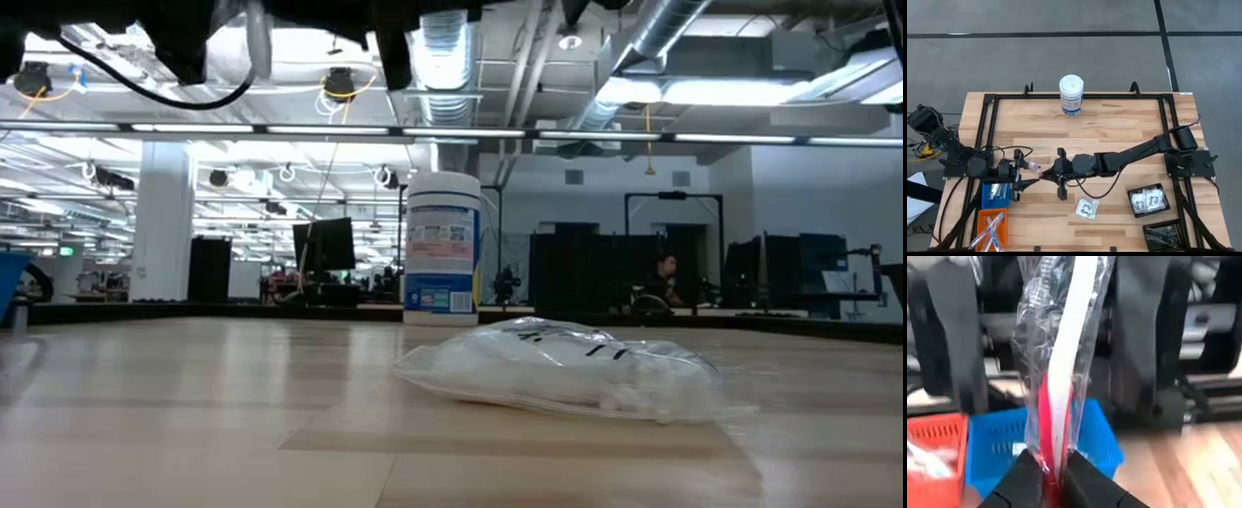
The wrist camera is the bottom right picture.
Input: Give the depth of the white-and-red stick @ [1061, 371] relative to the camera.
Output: 0.093 m
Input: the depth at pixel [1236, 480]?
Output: 0.376 m
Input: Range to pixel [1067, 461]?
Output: 0.092 m
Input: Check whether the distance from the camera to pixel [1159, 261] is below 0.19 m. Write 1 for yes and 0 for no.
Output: 1
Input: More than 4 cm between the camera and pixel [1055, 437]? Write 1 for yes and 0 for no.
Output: 1
